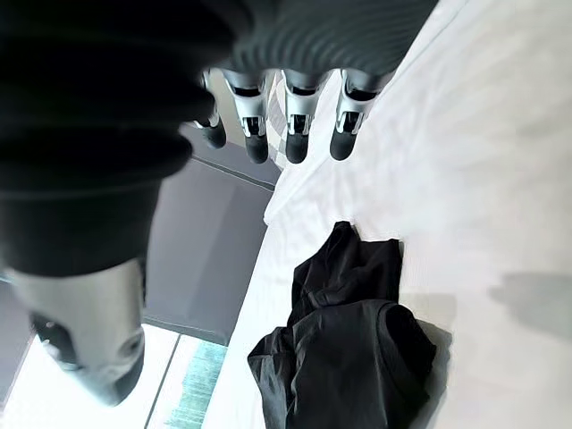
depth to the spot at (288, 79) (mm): 111
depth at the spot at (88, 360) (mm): 75
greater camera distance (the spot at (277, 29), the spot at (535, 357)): spot at (535, 357)
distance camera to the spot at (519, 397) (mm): 120
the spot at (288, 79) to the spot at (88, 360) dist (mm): 119
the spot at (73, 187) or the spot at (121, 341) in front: spot at (73, 187)
